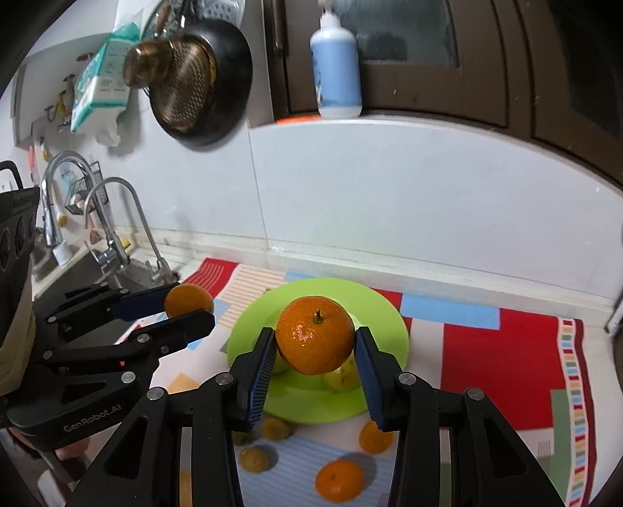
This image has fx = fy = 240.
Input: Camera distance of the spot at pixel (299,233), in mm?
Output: I'd say 378 millimetres.
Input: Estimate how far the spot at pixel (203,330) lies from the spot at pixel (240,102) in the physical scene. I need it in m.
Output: I get 0.302 metres.
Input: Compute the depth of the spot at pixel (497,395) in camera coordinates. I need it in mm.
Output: The camera is 192 millimetres from the spot at pixel (497,395).
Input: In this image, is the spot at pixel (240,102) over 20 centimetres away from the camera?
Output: yes
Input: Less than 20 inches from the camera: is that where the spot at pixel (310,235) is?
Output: yes
